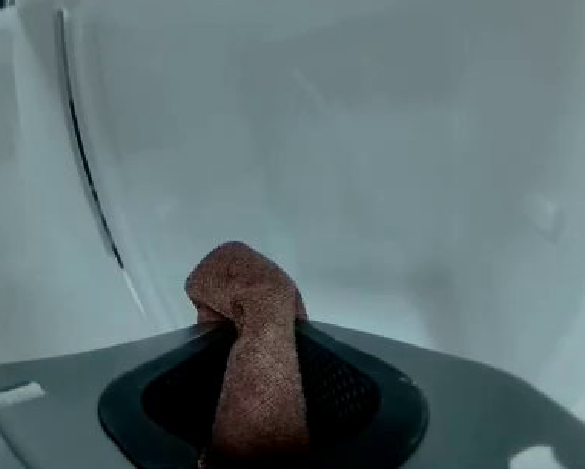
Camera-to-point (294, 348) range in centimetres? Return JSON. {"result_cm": 7.5}
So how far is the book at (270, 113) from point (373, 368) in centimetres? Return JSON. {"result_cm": null}
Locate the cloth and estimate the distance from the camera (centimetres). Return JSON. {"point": [249, 297], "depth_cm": 8.1}
